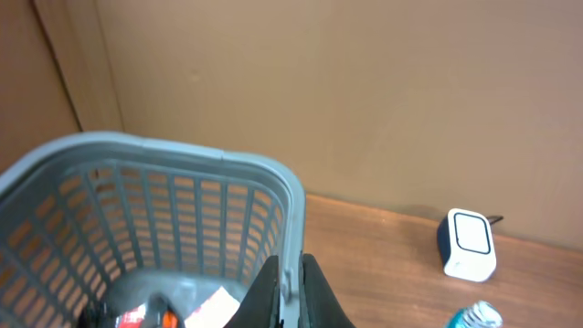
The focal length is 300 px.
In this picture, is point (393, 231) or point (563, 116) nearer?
point (563, 116)

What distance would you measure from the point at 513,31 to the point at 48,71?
763mm

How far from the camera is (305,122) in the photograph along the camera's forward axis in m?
0.633

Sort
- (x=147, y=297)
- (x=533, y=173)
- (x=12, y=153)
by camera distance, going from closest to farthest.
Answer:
(x=147, y=297) < (x=12, y=153) < (x=533, y=173)

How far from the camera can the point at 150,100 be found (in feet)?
2.177

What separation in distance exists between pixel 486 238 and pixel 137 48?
2.634 feet

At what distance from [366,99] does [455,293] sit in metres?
0.419

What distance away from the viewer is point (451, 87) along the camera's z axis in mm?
531

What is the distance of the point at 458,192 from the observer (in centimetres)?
67.8

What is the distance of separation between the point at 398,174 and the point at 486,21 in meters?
0.336

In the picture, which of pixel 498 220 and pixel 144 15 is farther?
pixel 498 220

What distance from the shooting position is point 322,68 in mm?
551

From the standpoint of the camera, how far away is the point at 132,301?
387 mm

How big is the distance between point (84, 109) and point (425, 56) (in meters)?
0.660

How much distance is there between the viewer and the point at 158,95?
25.63 inches

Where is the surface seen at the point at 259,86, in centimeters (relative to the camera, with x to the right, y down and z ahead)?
(-6.3, -15.6, 59.6)

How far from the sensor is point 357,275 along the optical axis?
0.577 metres

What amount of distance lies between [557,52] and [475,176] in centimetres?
27.2

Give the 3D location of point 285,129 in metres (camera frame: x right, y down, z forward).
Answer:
(-0.013, -0.076, 0.651)

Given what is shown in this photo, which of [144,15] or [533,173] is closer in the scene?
[144,15]

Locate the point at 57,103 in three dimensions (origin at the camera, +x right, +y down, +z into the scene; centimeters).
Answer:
(-42.5, -10.9, 53.3)

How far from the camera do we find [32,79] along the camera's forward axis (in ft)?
1.561

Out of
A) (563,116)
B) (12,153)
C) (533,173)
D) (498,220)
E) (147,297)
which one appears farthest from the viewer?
(498,220)
